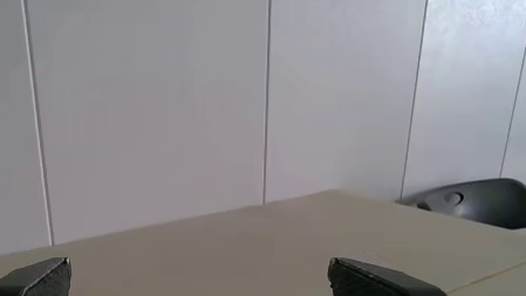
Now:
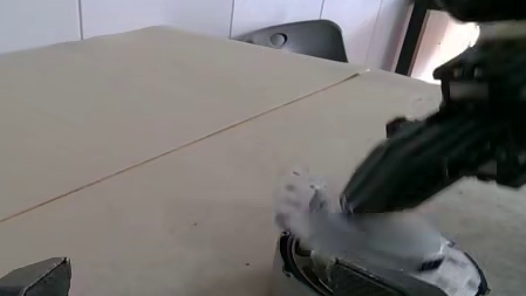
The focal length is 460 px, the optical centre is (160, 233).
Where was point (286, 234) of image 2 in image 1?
out of view
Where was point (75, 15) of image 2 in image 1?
[259, 182]
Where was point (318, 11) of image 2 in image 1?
[498, 167]
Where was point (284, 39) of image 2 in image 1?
[459, 198]
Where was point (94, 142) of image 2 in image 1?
out of view
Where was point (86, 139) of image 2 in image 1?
out of view
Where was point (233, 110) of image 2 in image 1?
hidden
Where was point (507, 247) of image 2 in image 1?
out of view
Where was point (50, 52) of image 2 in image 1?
[237, 213]
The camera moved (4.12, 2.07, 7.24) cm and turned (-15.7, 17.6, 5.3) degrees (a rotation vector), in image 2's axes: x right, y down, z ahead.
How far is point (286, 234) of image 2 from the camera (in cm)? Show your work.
Match in image 1: out of view, so can't triangulate
Estimated depth ~ 22.0 cm
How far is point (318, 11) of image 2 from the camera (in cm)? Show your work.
Match in image 1: (498, 167)
Lens distortion: too large to triangulate
Estimated depth ~ 116.7 cm
